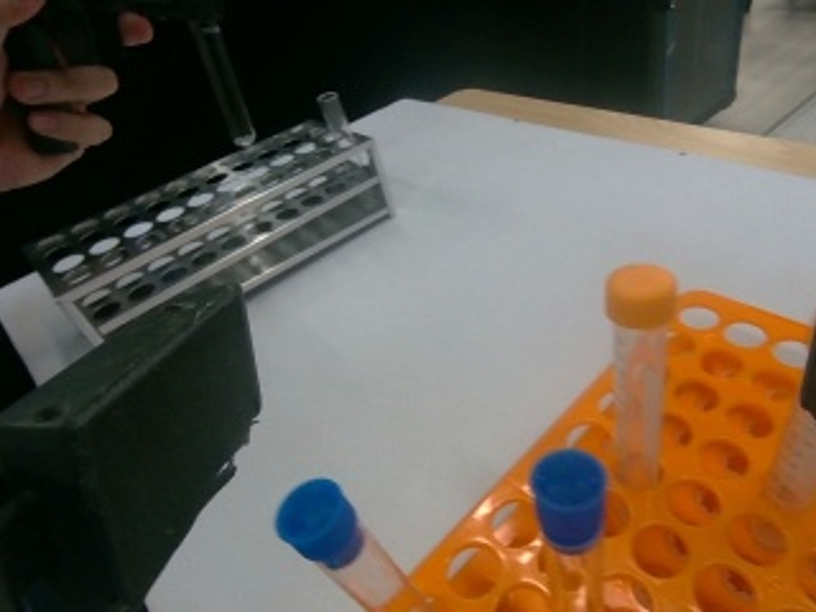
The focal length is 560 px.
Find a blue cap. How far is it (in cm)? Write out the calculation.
Pixel: (569, 475)
Endpoints: (568, 450), (568, 552)
Span in pixels = 552 − 450 = 102 px
Physical span ≈ 2.1 cm
Depth = focal length × physical span ÷ span in pixels = 560 × 2.1 ÷ 102 = 11.5 cm
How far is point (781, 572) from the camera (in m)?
0.172
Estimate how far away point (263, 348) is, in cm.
37.7
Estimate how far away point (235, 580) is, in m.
0.251
